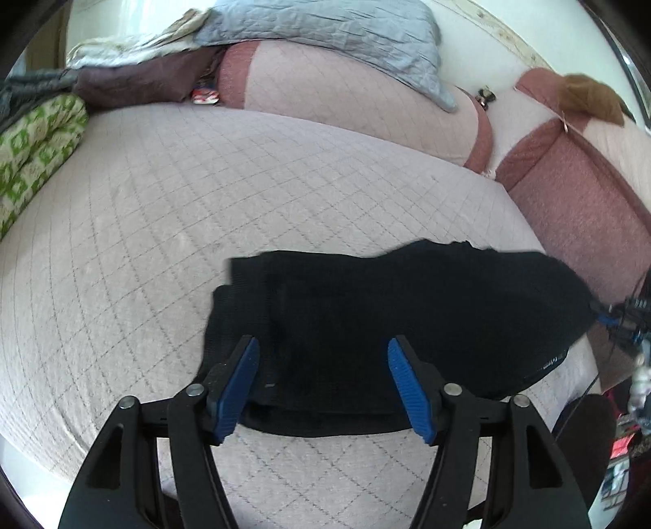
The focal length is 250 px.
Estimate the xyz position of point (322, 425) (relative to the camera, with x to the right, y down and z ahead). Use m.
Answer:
(-0.001, 0.107, 0.152)

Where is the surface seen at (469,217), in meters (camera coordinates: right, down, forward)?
(0.278, -0.107, 0.412)

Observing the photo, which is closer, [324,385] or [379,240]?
[324,385]

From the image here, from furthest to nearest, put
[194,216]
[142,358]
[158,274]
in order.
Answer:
[194,216] → [158,274] → [142,358]

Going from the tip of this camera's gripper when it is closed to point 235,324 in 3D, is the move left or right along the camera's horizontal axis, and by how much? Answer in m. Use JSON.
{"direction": "left", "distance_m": 0.066}

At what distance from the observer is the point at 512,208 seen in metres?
0.559

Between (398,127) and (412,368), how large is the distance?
639mm

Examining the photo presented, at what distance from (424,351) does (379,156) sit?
0.397 m

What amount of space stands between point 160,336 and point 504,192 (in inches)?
36.17

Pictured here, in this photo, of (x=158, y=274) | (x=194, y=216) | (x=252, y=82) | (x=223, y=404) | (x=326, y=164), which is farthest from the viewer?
(x=252, y=82)

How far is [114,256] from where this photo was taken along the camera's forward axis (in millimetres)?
186

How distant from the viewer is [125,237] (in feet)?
0.666

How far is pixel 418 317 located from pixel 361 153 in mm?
349

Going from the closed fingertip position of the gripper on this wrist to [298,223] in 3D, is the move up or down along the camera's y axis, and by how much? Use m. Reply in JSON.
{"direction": "up", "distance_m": 0.091}

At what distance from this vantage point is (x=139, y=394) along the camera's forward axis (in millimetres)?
130

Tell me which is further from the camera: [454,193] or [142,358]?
[454,193]

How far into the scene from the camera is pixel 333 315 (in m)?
0.203

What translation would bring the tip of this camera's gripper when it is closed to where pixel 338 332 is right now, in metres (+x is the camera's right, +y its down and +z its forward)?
(0.011, 0.012, 0.063)

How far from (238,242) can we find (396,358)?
0.641ft

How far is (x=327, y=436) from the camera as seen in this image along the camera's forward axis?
6.06 inches

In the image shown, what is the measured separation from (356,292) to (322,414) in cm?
11.1

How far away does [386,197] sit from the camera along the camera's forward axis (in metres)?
0.362

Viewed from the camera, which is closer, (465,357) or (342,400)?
(342,400)

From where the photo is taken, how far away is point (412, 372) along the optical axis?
8.2 centimetres

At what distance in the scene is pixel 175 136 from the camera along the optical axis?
0.337 m

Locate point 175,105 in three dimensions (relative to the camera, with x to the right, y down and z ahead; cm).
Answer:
(-34.6, -38.9, 40.6)

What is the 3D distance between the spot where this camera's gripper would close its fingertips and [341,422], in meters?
0.077
